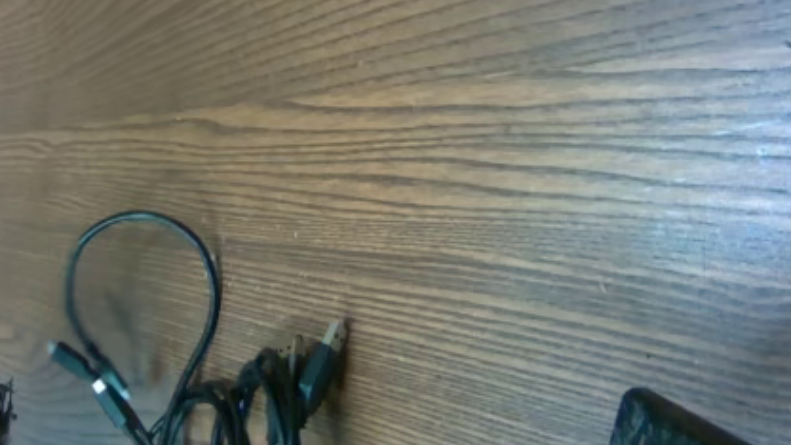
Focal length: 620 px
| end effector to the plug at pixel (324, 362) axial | 15.0 cm |
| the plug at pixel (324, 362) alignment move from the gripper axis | right 0.3 cm, down 11.5 cm |
